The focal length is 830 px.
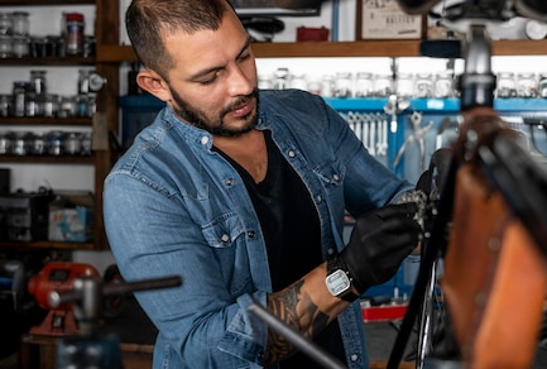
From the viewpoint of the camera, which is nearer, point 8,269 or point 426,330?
point 426,330

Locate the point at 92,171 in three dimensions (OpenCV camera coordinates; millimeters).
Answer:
(-1211, -90, 5643)

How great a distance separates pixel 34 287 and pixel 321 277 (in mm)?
3140

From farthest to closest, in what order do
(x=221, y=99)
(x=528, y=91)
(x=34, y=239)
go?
1. (x=34, y=239)
2. (x=528, y=91)
3. (x=221, y=99)

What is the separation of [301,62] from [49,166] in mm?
1929

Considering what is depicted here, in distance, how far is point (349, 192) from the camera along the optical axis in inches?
88.1

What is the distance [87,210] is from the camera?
5345mm

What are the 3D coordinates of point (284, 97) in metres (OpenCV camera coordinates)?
(0.03, -0.23, 2.23)

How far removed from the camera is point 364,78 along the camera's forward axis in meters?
4.83

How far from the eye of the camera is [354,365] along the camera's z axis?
6.65ft

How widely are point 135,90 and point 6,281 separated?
1.40 metres

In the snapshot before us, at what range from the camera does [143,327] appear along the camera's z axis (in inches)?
160

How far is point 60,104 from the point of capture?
5412 mm

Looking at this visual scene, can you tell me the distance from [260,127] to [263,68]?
10.2 ft

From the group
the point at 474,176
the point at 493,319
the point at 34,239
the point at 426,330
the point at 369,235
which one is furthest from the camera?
the point at 34,239

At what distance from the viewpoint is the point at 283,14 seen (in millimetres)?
5256

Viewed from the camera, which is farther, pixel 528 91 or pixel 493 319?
pixel 528 91

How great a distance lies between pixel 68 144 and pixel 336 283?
406 cm

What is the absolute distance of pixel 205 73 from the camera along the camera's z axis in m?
1.84

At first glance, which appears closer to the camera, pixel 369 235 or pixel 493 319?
pixel 493 319

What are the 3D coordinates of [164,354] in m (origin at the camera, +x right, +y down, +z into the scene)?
(-0.24, 0.38, 1.89)

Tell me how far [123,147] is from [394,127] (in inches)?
69.1

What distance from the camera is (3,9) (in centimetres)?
568
